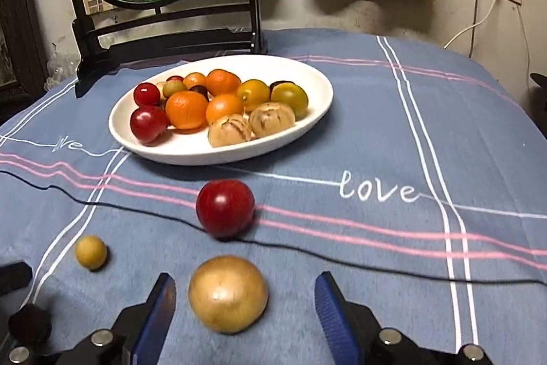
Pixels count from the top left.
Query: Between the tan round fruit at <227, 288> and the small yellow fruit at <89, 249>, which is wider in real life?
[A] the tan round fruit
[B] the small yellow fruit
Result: [A]
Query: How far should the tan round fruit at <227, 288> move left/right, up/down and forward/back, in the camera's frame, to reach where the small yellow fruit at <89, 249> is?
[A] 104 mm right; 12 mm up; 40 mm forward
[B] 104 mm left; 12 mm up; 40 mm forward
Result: [B]
